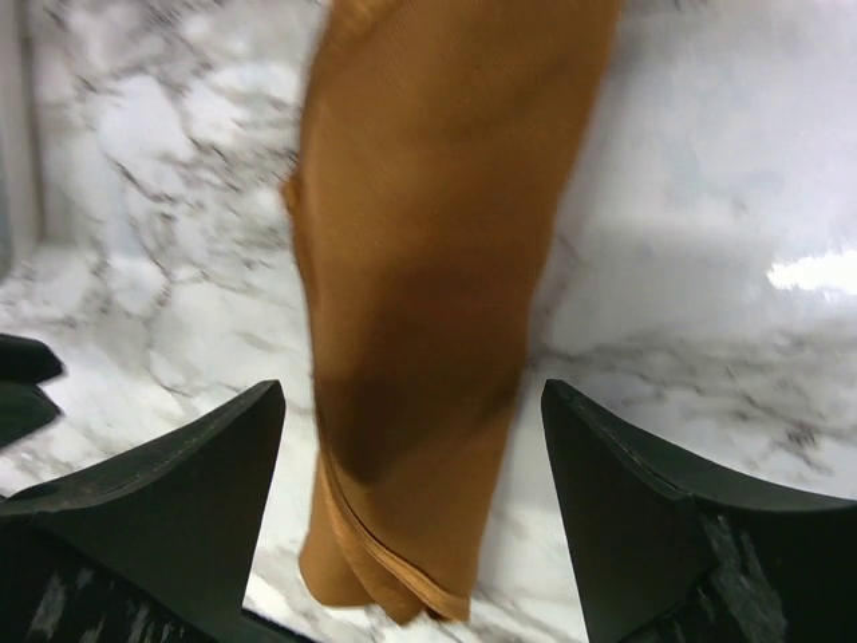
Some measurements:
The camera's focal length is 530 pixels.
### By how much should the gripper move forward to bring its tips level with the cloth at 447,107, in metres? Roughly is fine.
0.02

